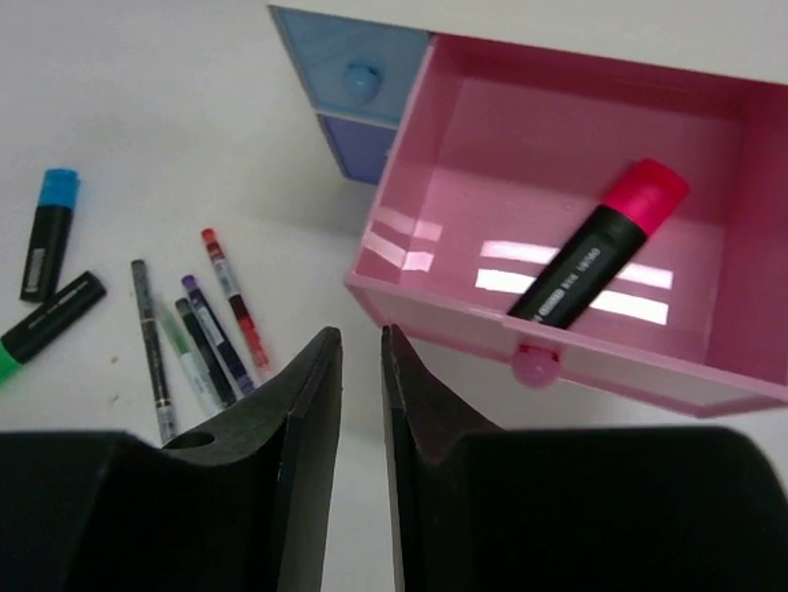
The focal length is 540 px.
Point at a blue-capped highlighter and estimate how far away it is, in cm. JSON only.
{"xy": [57, 197], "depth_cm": 40.4}
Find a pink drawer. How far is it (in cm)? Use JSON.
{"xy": [516, 138], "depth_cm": 28.0}
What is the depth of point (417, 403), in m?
0.090
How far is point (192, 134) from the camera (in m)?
0.423
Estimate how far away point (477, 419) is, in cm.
8.4
